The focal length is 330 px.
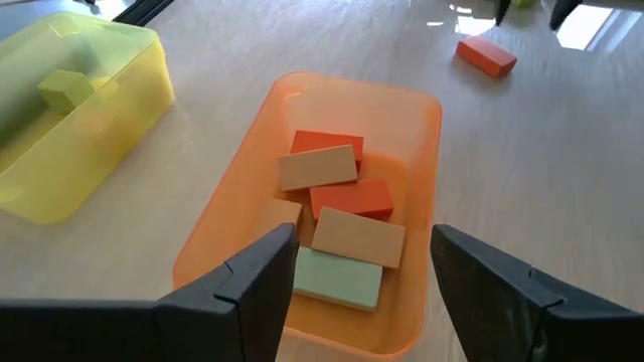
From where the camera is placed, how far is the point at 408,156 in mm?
280

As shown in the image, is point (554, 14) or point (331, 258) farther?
point (554, 14)

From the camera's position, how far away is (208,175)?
28.2cm

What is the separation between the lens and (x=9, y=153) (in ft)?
0.95

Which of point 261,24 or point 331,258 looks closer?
point 331,258

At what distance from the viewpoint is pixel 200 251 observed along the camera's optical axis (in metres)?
0.18

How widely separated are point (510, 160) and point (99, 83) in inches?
16.37

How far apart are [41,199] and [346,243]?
0.727 ft

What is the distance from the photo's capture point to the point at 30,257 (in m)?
0.24

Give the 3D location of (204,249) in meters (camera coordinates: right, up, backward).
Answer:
(-0.069, -0.037, -0.186)

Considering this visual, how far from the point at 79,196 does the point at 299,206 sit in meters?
0.18

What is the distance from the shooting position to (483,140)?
30.4 centimetres

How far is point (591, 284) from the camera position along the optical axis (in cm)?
22.6

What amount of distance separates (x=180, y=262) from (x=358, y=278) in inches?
4.24

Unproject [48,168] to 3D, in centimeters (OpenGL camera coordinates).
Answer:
(-19.6, 1.1, -22.9)

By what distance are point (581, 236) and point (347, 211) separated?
0.18 m

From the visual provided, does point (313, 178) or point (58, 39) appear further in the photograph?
point (58, 39)

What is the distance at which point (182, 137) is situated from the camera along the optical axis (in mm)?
308

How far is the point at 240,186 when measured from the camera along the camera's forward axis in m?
0.22

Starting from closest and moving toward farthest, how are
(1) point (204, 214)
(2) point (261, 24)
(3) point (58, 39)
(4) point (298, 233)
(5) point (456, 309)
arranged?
(5) point (456, 309) → (1) point (204, 214) → (4) point (298, 233) → (3) point (58, 39) → (2) point (261, 24)

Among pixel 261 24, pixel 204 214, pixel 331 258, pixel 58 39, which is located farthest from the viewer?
pixel 261 24

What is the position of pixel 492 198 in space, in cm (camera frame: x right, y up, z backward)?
(13.8, -1.2, -26.7)

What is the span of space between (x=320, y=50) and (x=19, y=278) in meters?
0.35
